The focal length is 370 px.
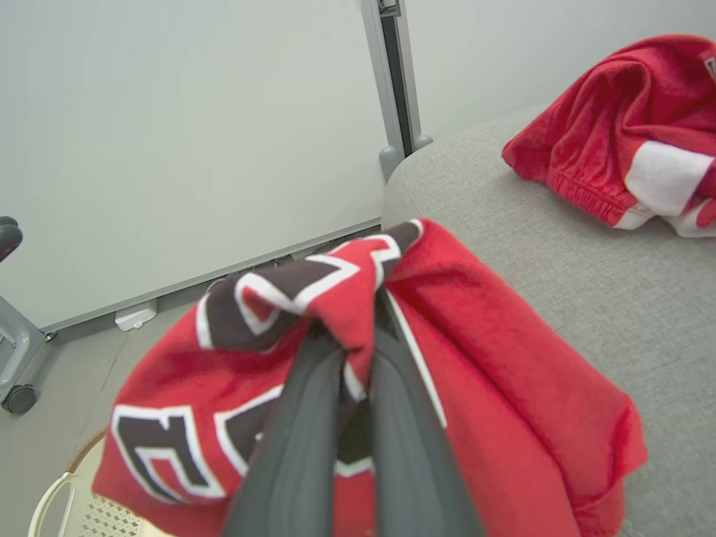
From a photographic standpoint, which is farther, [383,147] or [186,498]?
[383,147]

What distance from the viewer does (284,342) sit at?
8.2 cm

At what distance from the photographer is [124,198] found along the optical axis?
0.738 metres

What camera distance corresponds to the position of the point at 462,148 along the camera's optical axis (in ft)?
1.441

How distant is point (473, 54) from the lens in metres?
0.695

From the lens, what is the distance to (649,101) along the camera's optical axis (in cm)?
21.3

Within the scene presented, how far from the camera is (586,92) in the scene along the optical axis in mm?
233

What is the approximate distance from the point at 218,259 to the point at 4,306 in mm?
512

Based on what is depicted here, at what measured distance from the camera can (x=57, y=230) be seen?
0.749 m

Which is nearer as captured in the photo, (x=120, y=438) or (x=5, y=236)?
(x=120, y=438)

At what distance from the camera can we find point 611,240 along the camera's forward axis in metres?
0.251

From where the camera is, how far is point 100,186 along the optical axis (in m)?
0.713

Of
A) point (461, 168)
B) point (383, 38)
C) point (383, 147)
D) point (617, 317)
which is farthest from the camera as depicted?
point (383, 147)

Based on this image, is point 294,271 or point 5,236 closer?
point 294,271

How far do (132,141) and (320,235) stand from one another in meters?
0.423

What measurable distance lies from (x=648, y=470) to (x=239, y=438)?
7.53 inches

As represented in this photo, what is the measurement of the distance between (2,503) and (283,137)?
86.2cm

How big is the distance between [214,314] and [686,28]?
3.574ft

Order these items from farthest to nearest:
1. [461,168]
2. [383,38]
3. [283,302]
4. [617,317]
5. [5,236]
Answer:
[383,38] > [461,168] > [617,317] > [5,236] > [283,302]

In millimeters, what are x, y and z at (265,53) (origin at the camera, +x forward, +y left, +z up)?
(634, 162, 379)

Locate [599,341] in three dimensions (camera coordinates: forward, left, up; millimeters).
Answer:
(209, -140, -43)

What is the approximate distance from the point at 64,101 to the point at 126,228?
263mm

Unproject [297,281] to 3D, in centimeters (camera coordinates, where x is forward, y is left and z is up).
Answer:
(6.9, 1.1, -0.3)
